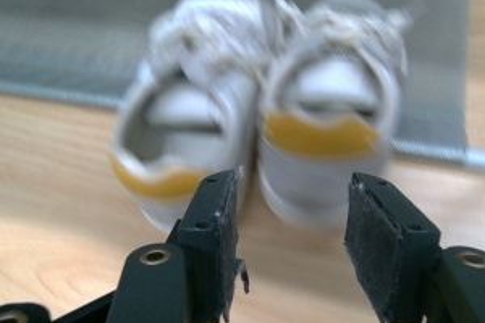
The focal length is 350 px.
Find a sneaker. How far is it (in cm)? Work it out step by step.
Position in the image: (330, 105)
Edges: (262, 100), (396, 122)
Apparent size = sqrt((396 - 262)^2 + (122 - 100)^2) = 136 px
Physical size ≈ 5.9 cm
Distance from the camera = focal length * physical size / apparent size = 350 * 5.9 / 136 = 15.2 cm
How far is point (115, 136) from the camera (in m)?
0.160
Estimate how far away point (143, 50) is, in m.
0.258
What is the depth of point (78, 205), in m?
0.216
